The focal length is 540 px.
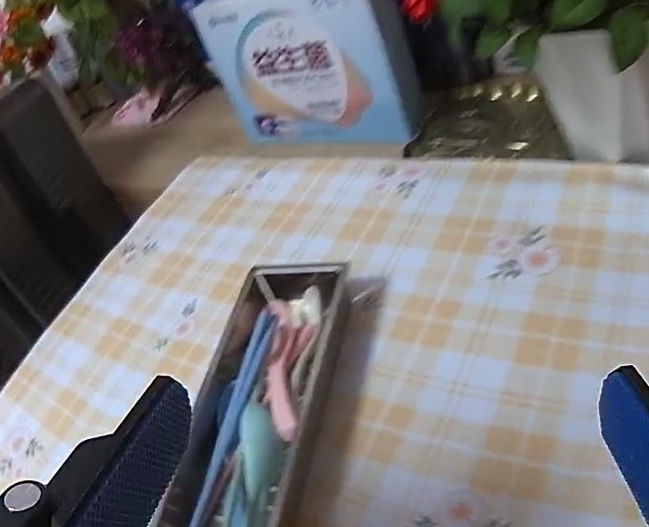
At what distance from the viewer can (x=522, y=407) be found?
36.0 cm

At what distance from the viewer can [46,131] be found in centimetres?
81.3

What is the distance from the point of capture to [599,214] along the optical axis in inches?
17.93

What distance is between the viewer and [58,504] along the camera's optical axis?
74 millimetres

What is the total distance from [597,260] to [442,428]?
0.199 m

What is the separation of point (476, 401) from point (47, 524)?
1.142 feet

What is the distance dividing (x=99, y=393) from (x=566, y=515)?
0.443 meters

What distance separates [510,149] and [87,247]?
0.723m

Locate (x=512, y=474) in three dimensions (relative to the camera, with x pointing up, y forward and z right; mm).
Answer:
(-142, 328, 122)

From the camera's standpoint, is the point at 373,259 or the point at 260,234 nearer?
the point at 373,259

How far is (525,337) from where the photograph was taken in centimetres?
40.1

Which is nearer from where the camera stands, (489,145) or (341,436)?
(341,436)

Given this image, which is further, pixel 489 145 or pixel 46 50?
pixel 46 50

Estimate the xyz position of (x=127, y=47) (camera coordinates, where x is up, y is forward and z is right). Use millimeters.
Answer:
(439, 1016, -420)

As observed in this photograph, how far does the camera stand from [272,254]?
58.0 centimetres

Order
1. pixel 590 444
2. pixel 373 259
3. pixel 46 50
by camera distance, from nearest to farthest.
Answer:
pixel 590 444 → pixel 373 259 → pixel 46 50

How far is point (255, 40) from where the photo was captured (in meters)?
0.683

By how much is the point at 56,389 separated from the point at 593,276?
0.555 metres

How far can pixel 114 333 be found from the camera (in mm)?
576

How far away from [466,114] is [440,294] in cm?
34.5

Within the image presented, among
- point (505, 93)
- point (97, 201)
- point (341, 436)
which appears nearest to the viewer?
point (341, 436)

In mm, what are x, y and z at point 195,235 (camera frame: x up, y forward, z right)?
(34, 661, -159)

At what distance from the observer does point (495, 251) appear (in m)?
0.476
